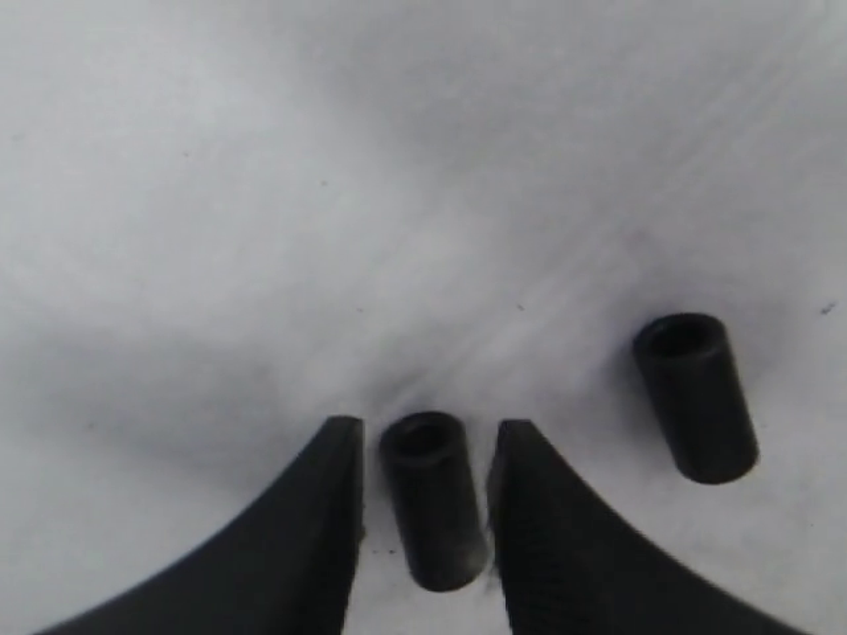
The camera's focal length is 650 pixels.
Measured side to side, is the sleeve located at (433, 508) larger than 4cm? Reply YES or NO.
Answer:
NO
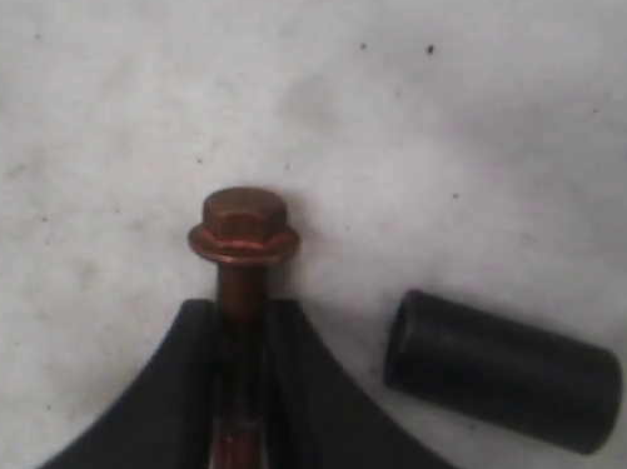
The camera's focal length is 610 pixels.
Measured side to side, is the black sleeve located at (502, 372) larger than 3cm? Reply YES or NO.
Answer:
NO
